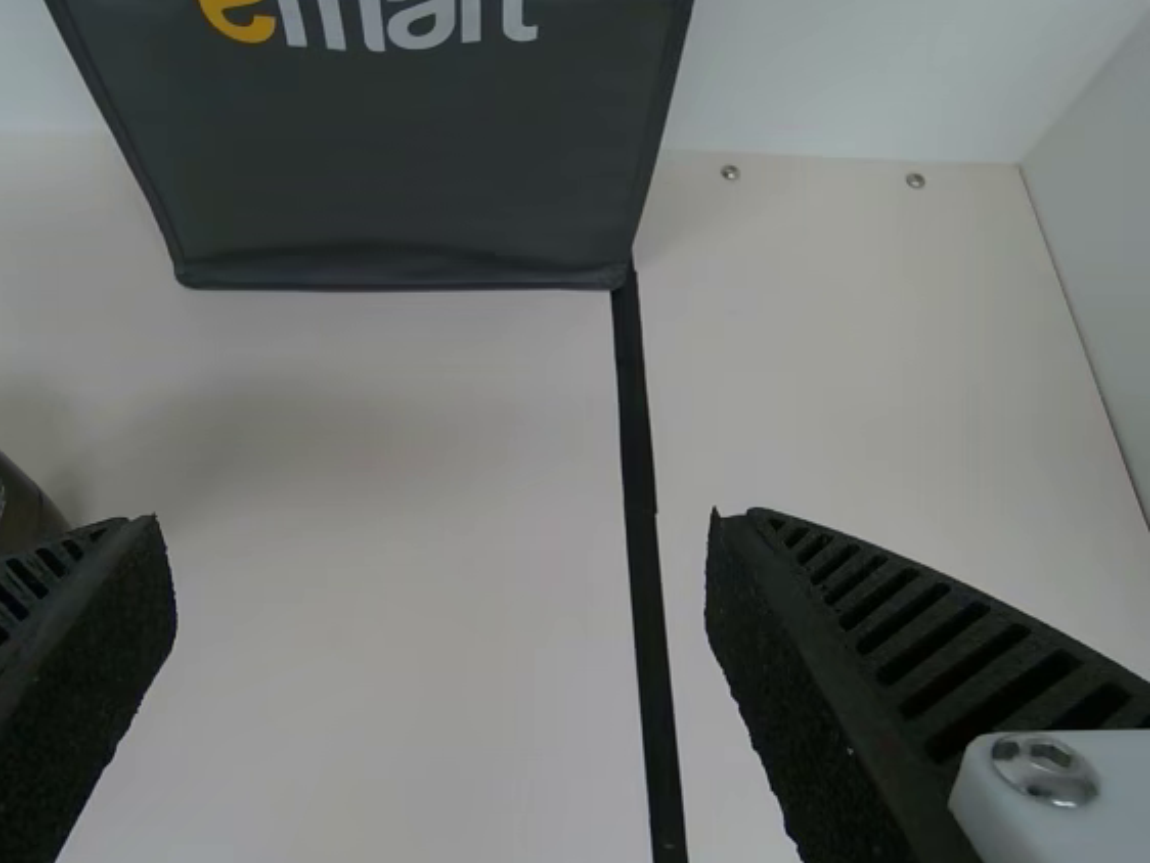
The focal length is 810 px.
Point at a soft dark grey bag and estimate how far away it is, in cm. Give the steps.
Location: (316, 138)
Endpoints: (119, 141), (657, 141)
Apparent span = 657 - 119 = 538 px
Actual span: about 28.8 cm
Depth = focal length * actual span / apparent span = 810 * 28.8 / 538 = 43.4 cm
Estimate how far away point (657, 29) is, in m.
0.369
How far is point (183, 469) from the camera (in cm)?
47.1
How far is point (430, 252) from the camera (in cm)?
50.2
